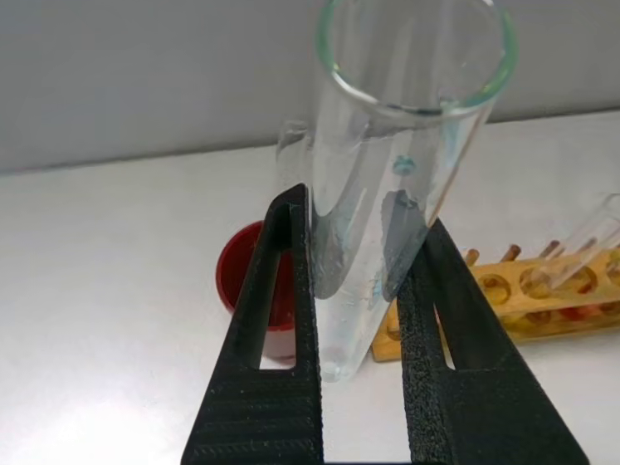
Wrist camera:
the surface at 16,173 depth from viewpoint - 507 millimetres
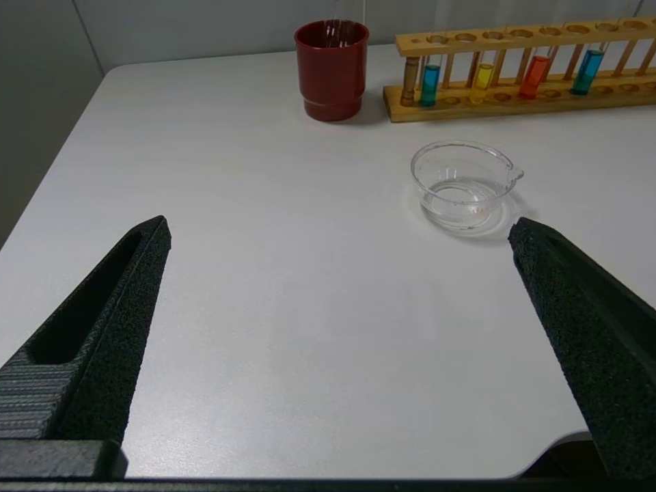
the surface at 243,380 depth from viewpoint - 296 millimetres
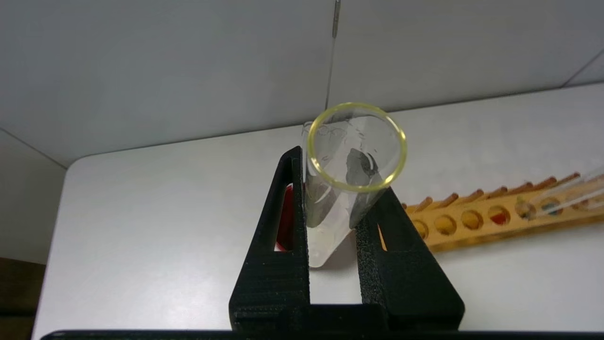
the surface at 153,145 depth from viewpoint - 457 millimetres
